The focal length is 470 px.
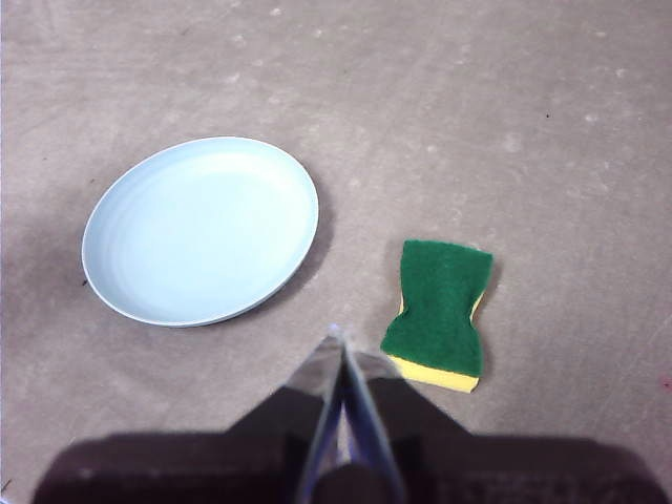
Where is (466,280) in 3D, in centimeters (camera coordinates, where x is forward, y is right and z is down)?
(34.2, 8.8, 2.2)

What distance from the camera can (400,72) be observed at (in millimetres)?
531

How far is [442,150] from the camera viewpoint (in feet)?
1.508

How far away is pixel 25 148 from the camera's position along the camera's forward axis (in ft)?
1.676

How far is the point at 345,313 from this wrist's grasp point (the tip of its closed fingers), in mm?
238

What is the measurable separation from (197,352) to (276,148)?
0.199 m

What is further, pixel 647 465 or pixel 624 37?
pixel 624 37

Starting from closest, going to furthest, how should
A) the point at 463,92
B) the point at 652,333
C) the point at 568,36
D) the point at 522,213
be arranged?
the point at 652,333 → the point at 522,213 → the point at 463,92 → the point at 568,36

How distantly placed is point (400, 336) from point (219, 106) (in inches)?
13.63

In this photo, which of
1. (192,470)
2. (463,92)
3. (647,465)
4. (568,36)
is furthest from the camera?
(568,36)

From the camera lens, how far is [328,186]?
17.60 inches

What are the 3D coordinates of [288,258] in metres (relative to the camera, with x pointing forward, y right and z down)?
(0.392, -0.047, 0.007)

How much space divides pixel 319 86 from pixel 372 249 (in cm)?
22.8

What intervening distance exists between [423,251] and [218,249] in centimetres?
17.5

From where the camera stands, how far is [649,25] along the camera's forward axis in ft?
1.784

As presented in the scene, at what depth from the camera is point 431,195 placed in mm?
430

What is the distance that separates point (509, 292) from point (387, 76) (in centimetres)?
29.1

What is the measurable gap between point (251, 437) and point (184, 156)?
1.421 feet

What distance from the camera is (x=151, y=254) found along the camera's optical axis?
406 millimetres

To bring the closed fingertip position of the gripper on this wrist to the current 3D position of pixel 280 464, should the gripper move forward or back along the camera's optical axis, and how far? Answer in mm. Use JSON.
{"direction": "back", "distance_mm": 79}

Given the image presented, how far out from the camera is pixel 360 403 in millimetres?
97

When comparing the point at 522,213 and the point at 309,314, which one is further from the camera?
the point at 522,213

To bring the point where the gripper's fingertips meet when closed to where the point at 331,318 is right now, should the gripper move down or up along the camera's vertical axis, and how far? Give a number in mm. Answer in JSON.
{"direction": "down", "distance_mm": 27}

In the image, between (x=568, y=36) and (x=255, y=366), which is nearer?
(x=255, y=366)

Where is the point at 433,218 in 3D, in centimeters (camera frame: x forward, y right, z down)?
(41.5, 7.8, -2.8)

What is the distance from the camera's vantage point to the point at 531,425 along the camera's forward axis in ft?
1.029

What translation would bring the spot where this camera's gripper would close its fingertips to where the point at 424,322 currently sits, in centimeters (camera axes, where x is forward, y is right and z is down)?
(19.2, 5.5, 2.4)
